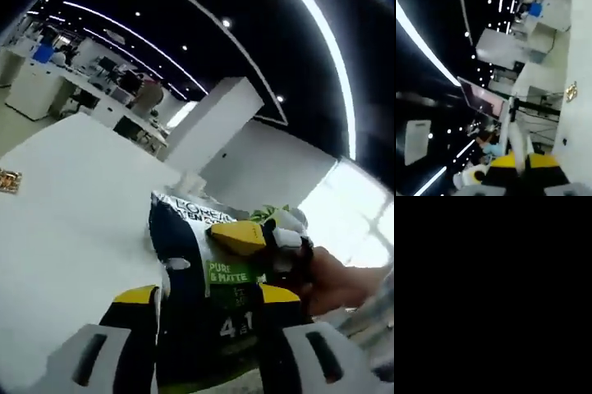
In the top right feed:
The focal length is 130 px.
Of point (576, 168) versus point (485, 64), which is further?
point (485, 64)

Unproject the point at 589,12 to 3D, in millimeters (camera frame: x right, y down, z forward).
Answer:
(349, -350, 314)

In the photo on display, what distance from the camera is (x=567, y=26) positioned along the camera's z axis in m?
2.066

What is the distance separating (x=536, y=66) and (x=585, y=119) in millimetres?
1784

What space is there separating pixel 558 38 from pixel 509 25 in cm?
297.0

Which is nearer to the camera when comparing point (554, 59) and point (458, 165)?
point (554, 59)

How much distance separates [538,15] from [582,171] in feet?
9.663

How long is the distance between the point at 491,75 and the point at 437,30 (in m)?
3.325

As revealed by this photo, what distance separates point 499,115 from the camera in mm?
704

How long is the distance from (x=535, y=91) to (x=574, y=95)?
1603mm

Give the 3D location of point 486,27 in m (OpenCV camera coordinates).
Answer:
(-0.449, -2.920, 4.775)

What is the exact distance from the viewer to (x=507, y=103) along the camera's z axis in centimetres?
50.4

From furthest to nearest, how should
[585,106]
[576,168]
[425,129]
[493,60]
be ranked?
[493,60]
[425,129]
[585,106]
[576,168]

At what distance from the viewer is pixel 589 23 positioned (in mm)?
312

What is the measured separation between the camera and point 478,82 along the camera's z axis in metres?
5.825

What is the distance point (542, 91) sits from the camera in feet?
6.156

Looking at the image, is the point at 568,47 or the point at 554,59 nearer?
the point at 568,47

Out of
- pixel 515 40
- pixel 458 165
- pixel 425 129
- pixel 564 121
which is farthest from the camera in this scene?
pixel 458 165

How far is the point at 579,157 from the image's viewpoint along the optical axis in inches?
9.35

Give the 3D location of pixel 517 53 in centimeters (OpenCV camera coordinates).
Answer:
(74.8, -153.1, 414.9)

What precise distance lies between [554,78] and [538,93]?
0.364 meters

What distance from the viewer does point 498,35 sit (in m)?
4.379

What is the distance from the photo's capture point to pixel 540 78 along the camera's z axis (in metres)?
1.859
